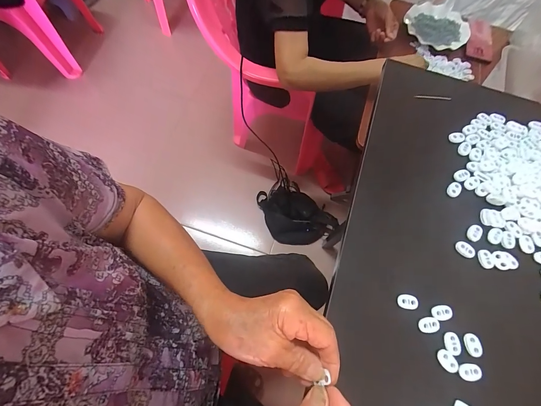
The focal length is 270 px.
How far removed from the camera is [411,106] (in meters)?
0.429

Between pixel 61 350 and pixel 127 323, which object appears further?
pixel 127 323

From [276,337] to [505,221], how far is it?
336 millimetres

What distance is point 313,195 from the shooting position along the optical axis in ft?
3.955

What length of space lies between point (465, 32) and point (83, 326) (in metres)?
1.085

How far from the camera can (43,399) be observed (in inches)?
7.06

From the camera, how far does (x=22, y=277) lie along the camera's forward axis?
0.567 feet

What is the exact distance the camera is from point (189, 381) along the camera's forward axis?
31.4 cm

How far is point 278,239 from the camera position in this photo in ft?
3.583

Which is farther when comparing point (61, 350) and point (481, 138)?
point (481, 138)

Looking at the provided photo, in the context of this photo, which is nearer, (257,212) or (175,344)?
(175,344)

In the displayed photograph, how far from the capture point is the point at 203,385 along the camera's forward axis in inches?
13.45

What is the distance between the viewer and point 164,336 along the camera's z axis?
0.304 metres

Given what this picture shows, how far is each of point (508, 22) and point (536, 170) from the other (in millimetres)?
1041

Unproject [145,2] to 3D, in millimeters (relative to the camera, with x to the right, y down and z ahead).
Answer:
(-779, -1248, 1675)

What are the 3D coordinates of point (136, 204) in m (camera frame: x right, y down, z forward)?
(-0.163, 0.002, 0.328)

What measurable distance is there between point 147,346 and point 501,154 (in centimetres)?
51.9

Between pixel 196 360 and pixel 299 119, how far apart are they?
2.670ft

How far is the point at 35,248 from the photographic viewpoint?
0.193 m

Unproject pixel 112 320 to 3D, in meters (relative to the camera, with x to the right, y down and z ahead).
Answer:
(-0.139, 0.103, 0.238)

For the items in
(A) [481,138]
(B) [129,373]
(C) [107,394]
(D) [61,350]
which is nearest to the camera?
(D) [61,350]

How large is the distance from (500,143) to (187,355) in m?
0.513

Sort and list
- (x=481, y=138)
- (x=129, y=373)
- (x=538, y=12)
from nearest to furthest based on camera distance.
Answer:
1. (x=129, y=373)
2. (x=481, y=138)
3. (x=538, y=12)
